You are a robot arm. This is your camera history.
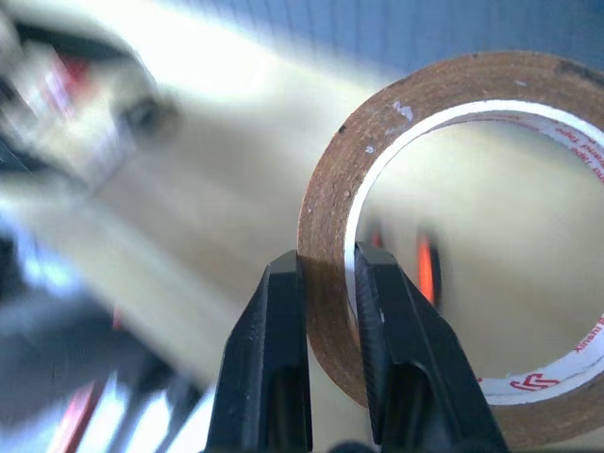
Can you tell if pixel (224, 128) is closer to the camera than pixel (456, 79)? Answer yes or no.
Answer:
No.
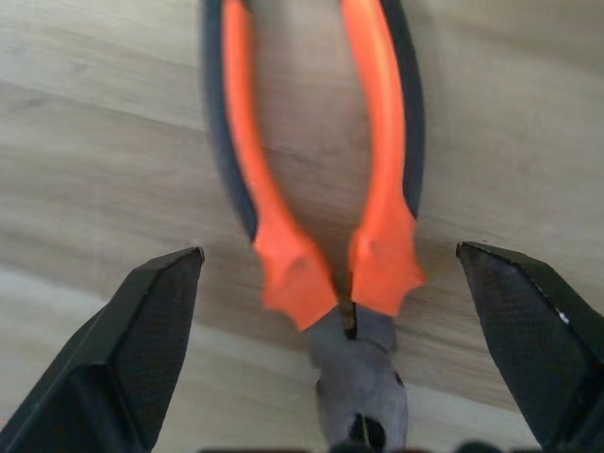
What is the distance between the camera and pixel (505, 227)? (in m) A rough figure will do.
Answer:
0.11m.
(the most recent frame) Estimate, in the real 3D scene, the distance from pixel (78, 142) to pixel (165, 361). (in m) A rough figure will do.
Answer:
0.07m.
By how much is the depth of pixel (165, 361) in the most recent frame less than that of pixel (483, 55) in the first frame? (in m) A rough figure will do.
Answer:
0.02m.
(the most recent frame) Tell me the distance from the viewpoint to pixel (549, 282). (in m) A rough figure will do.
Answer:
0.07m.
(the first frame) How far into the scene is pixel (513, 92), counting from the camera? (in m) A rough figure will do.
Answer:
0.10m.
